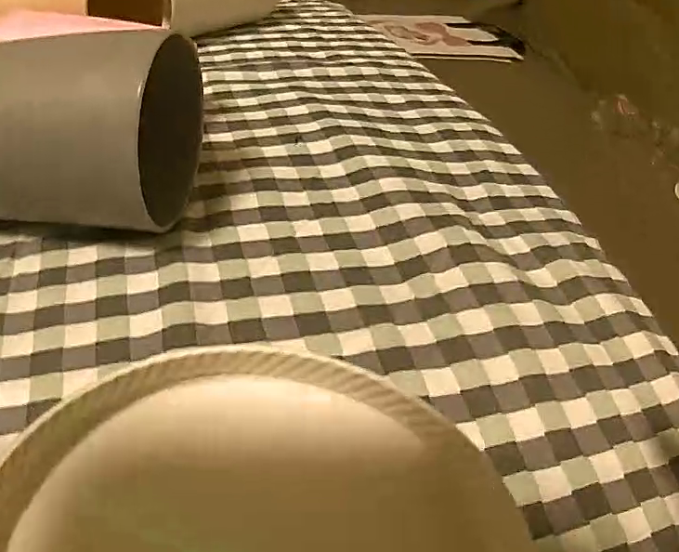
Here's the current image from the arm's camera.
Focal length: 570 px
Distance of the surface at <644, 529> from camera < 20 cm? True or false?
true
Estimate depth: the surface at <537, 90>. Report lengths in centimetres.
~95.1 cm
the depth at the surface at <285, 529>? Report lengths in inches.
~3.3 in
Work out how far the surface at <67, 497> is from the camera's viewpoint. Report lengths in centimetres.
~8.0 cm
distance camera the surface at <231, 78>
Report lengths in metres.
~0.310 m
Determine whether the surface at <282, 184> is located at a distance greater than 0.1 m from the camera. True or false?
true
